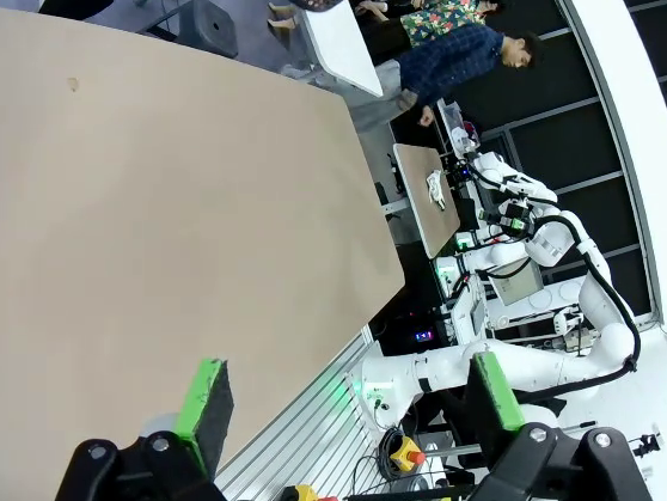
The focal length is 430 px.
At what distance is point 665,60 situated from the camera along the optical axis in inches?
121.31

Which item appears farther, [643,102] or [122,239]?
[643,102]

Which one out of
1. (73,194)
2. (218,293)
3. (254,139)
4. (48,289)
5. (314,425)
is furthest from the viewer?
(314,425)

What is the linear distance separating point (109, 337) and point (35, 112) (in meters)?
0.254

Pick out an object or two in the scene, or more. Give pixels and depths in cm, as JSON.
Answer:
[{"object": "tan table", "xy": [151, 217], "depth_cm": 50.2}]

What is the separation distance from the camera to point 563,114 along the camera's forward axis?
12.606 ft

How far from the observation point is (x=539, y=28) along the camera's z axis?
369.1cm

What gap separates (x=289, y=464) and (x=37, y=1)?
1804 millimetres

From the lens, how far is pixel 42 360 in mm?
329

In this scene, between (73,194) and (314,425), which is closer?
(73,194)

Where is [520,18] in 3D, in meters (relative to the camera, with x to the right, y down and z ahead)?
(1.915, -2.404, 3.748)

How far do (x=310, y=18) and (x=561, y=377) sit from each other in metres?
1.205

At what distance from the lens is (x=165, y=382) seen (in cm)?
45.3

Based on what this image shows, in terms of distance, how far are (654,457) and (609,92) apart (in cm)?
328.5

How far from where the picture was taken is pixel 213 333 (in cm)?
54.4

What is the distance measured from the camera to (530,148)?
409.4 centimetres

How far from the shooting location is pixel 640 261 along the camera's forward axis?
12.376 ft

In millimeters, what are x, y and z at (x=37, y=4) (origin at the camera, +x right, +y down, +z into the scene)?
(-1164, -947, 1204)
